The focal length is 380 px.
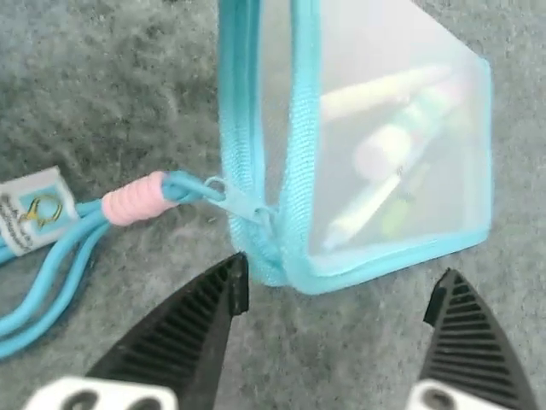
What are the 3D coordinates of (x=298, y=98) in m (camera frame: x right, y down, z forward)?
(0.005, -0.031, 0.112)

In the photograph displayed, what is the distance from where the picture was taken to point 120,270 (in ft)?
0.57

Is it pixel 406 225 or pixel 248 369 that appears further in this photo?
pixel 406 225

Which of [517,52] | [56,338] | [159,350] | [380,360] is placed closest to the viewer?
[159,350]

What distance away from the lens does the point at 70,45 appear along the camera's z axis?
0.570ft

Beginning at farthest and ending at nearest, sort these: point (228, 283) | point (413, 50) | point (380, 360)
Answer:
point (413, 50) → point (380, 360) → point (228, 283)

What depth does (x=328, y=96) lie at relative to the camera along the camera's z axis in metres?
0.23

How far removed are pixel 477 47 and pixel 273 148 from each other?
198 millimetres

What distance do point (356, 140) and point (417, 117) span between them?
0.182 feet

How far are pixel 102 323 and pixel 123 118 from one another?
93 mm

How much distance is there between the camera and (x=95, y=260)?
0.17m

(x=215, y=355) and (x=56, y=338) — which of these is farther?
(x=56, y=338)

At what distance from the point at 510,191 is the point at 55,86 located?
30.4 cm

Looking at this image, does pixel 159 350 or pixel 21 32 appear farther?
pixel 21 32

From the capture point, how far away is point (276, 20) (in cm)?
21.9

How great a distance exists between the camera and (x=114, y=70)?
0.18 meters

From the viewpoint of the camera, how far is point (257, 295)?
20.0cm

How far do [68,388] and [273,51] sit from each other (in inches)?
7.55

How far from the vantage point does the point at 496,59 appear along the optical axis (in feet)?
1.00

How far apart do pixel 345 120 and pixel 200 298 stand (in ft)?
0.52

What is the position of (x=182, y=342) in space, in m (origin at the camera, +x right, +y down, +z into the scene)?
(-0.023, 0.032, 0.090)

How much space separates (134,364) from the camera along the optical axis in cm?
8.0

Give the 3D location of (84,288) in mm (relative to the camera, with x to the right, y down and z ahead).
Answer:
(-85, 36, 168)
